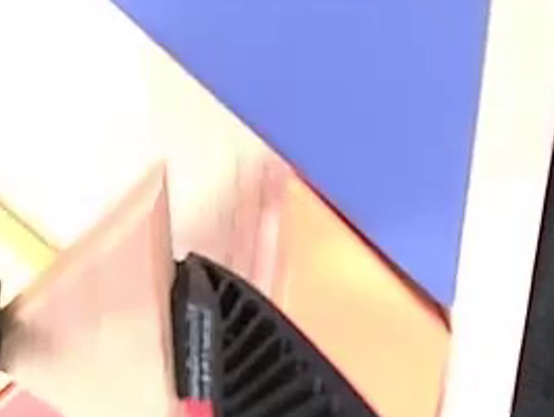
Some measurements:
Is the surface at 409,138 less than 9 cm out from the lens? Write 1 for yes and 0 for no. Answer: 0
